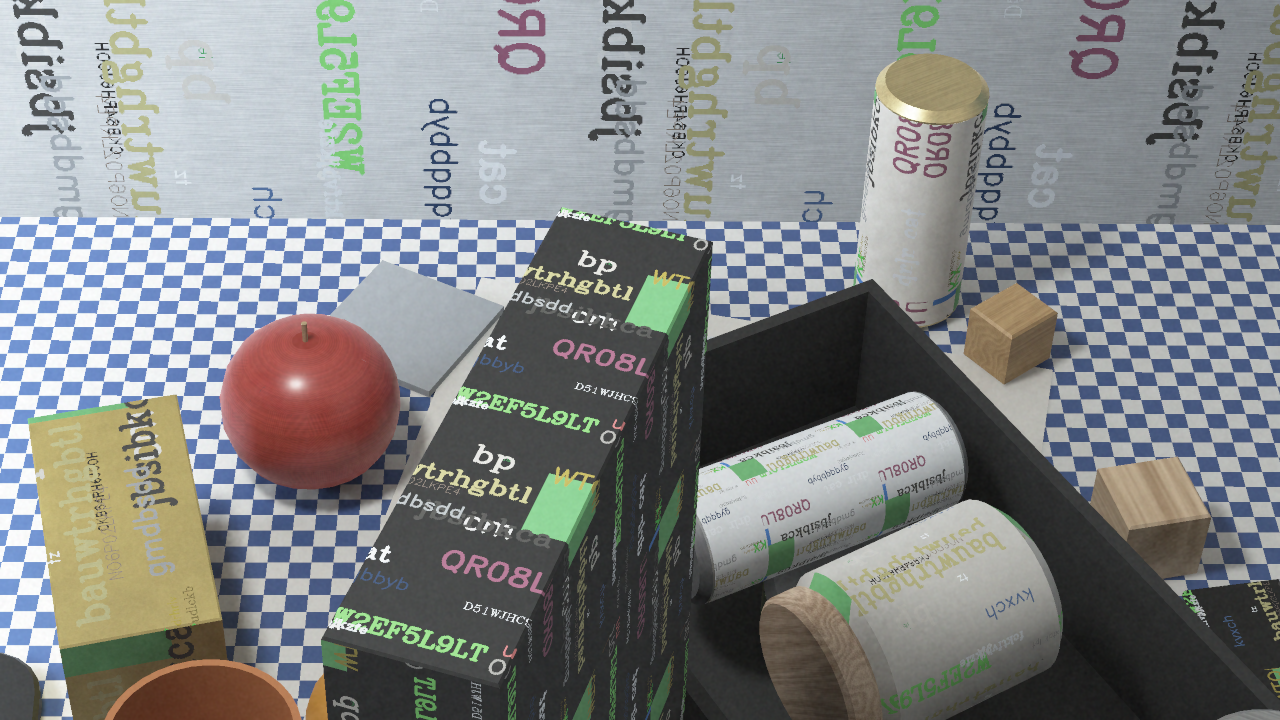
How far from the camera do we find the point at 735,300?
1.26 m

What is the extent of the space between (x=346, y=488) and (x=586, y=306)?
392 mm

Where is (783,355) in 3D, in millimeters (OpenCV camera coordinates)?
(65, -2, 1150)

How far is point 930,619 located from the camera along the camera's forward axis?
0.97m

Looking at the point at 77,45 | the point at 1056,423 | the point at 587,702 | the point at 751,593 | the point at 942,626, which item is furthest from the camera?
the point at 77,45

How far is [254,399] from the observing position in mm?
1110

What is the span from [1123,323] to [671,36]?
1.207 ft

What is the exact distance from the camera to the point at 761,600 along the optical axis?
3.567 ft

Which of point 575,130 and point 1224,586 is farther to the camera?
point 575,130

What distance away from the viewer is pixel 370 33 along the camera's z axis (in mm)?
1486

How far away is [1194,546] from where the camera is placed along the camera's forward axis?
1117 millimetres

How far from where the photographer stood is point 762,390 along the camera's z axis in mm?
1157

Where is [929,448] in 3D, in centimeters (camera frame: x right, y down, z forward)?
(12.2, 3.7, 106.4)

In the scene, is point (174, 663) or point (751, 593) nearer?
point (174, 663)

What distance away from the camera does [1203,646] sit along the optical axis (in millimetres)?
1003

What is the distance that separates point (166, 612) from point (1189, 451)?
49.0 centimetres

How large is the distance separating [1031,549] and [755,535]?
11.3 centimetres

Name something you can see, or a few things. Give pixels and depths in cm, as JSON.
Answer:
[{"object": "can", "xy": [921, 182], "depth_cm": 118.1}]
